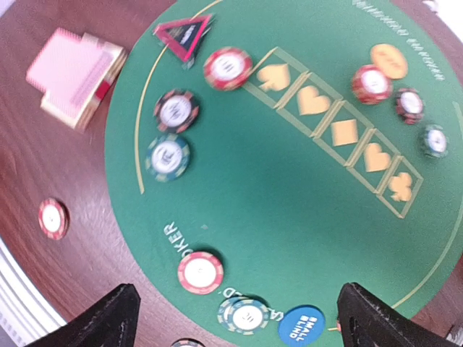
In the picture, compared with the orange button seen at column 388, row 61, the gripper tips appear lower.
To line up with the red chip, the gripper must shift left.
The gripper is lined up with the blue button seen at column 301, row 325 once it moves 6.4 cm to the right and 13.5 cm down.
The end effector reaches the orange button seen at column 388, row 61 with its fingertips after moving 18.4 cm to the right, 11.5 cm up and 20.9 cm forward.
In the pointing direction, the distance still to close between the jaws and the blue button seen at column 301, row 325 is 6.4 cm.
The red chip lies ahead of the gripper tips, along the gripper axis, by 8.8 cm.
